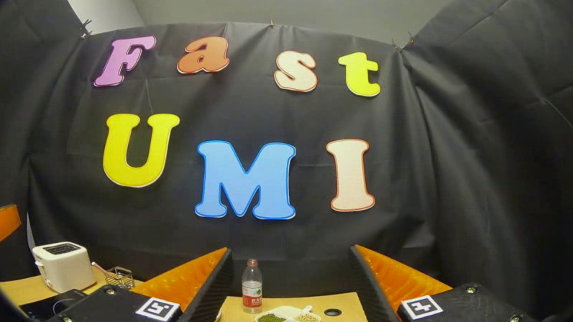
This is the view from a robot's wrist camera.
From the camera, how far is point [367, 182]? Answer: 80.1 centimetres.
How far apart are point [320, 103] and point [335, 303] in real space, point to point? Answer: 83.3 centimetres.
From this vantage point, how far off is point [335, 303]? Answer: 62.1 centimetres.
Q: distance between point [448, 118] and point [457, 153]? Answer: 16.9 centimetres.
